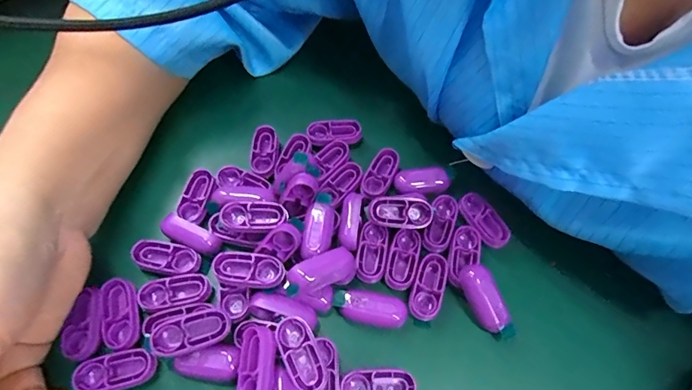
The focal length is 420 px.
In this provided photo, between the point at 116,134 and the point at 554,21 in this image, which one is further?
the point at 116,134

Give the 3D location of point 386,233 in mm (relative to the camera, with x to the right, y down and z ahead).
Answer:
(22, 20, 225)

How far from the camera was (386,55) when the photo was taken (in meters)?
0.252

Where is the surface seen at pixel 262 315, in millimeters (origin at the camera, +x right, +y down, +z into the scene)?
(-41, 59, 206)

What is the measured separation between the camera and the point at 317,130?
259 millimetres

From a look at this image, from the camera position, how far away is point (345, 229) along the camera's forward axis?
0.731 ft

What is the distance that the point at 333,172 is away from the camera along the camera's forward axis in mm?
243

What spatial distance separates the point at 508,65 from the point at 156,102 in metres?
0.188

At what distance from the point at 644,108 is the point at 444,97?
9.3 cm

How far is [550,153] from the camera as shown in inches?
6.81

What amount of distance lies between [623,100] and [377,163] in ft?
0.421

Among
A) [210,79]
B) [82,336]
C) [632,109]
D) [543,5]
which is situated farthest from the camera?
[210,79]

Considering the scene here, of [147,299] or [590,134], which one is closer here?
[590,134]

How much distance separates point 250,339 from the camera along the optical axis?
0.186m

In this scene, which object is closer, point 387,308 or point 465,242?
point 387,308

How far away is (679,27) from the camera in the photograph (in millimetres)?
155

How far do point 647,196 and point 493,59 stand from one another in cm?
8.4

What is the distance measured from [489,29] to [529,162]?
0.199ft

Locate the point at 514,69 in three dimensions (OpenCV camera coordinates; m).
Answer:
(0.075, -0.056, 0.187)

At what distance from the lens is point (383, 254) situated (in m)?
0.220

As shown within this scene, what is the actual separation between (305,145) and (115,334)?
14.0 centimetres

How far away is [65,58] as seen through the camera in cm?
21.4

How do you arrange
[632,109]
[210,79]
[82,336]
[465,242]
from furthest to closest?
[210,79] → [465,242] → [82,336] → [632,109]
